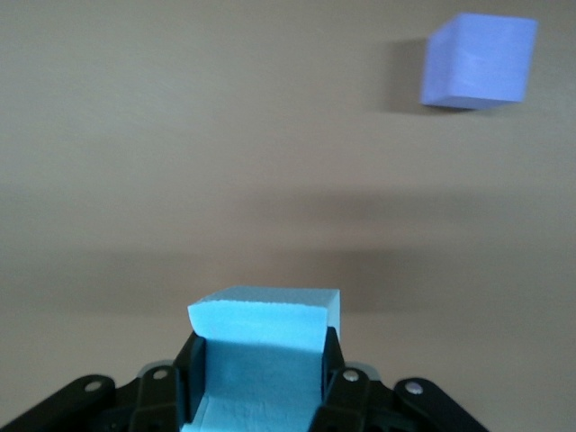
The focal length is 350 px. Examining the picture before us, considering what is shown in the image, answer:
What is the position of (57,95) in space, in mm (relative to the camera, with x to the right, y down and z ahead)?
(-215, -112, 318)

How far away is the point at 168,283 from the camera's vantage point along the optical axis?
0.360 meters

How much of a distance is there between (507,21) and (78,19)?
35.6 cm

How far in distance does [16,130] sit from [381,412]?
1.263 ft

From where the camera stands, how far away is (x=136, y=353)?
37.5 cm

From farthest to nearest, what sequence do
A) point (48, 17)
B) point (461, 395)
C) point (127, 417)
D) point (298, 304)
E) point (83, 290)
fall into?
point (461, 395) > point (83, 290) > point (48, 17) > point (298, 304) > point (127, 417)

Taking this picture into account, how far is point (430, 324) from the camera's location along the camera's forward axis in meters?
0.379

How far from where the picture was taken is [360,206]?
34.9 cm

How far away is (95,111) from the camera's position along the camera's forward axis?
32.2 centimetres

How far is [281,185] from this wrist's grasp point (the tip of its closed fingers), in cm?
20.0

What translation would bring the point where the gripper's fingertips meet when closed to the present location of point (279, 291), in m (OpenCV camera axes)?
(0.005, -0.023, 0.010)

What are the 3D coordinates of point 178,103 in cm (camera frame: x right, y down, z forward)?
(-10.4, -10.6, 32.3)

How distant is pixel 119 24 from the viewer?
308mm

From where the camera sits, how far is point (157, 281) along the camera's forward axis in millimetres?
359

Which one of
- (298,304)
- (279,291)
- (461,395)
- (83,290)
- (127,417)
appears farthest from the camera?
(461,395)

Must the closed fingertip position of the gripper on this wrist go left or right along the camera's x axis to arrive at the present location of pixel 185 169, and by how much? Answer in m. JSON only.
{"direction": "left", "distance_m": 0.090}

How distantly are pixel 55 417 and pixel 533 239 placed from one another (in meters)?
0.419

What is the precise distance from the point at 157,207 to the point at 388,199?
0.751ft

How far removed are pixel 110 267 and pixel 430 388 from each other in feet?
1.104

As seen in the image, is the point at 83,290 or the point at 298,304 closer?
the point at 298,304

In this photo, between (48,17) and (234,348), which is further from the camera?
(48,17)

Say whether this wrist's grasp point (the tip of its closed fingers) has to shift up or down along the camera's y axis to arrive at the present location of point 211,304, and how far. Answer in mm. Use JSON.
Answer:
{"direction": "up", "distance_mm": 25}

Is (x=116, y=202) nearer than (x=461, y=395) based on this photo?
Yes

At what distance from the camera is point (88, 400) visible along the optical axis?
10.0cm

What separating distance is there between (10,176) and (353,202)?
1.094 ft

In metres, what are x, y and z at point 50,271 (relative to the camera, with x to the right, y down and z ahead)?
(-0.245, 0.055, 0.353)

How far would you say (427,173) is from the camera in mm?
345
